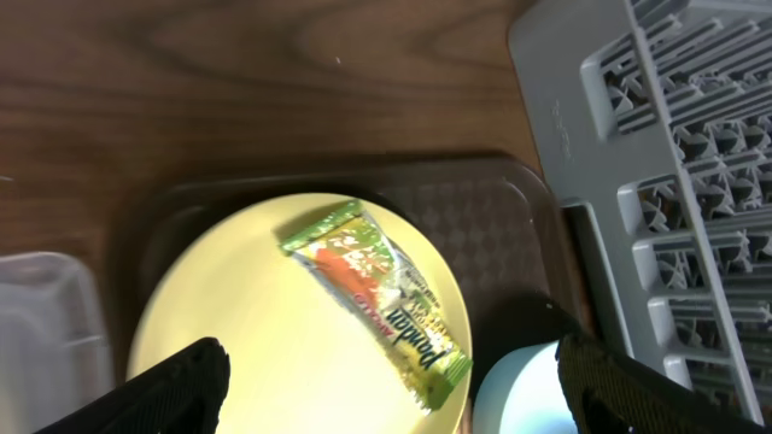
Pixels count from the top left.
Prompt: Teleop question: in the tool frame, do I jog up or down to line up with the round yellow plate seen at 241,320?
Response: down

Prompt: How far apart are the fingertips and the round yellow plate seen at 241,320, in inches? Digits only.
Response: 5.9

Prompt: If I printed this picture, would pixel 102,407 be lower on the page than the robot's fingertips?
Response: yes

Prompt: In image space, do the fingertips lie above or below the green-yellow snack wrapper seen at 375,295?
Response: below

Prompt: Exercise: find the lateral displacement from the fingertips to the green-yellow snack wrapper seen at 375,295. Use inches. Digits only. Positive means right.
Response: -0.3

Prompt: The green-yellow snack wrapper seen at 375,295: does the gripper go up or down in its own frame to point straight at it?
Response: down

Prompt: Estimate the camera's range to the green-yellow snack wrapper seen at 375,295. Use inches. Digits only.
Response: 9.7

